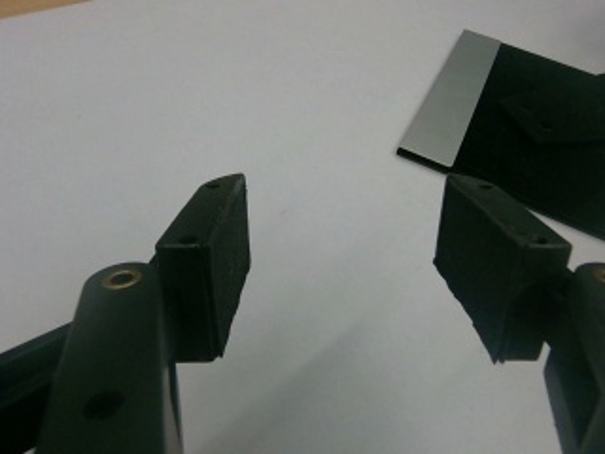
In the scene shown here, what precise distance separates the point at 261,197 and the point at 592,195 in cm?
17.4

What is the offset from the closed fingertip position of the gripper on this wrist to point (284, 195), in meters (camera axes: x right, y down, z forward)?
(-0.017, -0.010, 0.084)

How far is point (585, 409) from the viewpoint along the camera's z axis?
0.192 ft

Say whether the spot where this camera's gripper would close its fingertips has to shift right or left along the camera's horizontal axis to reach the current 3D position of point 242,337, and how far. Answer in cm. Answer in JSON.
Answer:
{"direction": "left", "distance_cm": 3.0}

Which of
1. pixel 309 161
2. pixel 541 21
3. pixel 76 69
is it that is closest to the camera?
pixel 309 161

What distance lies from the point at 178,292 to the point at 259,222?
0.11 m

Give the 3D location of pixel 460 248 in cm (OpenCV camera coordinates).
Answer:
(3.6, 0.5, 9.1)

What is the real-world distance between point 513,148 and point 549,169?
0.02m

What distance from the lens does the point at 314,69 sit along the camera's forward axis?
0.870 feet

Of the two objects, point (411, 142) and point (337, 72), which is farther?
point (337, 72)

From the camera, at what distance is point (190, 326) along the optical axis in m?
0.08

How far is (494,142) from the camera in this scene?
0.23 metres

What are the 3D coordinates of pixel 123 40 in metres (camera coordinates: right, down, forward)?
(-0.113, -0.118, 0.264)

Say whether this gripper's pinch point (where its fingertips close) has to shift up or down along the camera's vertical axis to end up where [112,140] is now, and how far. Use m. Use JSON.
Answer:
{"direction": "up", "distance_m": 0.038}

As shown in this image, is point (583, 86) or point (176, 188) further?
point (583, 86)

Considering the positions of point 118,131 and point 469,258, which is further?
point 118,131

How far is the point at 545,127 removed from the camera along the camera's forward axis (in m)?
0.25

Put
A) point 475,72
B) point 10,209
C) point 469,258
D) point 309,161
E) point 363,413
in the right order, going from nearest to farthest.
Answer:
point 469,258 → point 363,413 → point 10,209 → point 309,161 → point 475,72

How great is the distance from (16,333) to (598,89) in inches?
14.35

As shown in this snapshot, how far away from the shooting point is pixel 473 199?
0.284ft

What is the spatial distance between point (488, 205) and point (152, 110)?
192 mm

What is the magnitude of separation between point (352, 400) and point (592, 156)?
8.16 inches

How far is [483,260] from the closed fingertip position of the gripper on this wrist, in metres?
0.04

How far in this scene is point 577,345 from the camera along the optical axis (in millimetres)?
63

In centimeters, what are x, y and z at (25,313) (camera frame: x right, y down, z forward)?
(-9.5, 3.0, 14.4)

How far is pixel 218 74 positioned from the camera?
0.821ft

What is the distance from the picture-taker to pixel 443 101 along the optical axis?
25.4cm
